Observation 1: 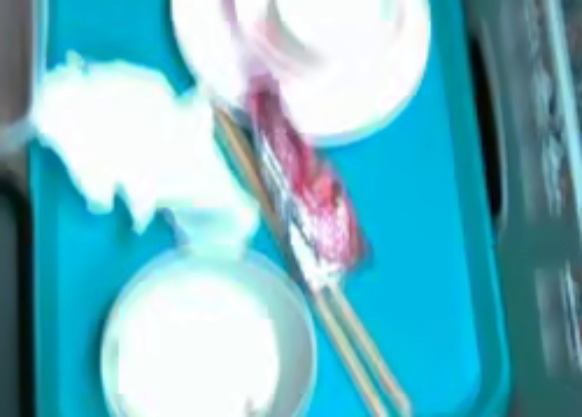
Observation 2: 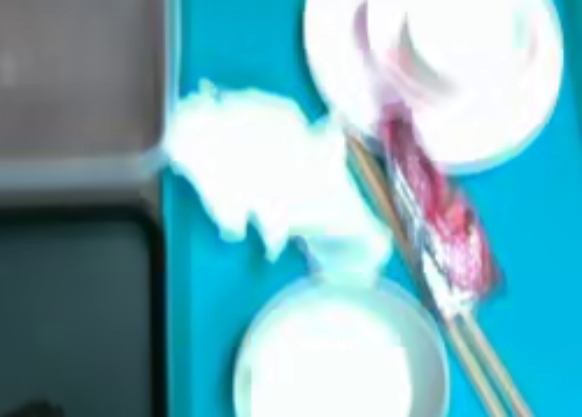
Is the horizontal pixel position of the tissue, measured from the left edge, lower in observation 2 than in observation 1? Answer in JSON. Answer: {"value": "no"}
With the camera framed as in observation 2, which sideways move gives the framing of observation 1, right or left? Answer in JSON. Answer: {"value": "right"}
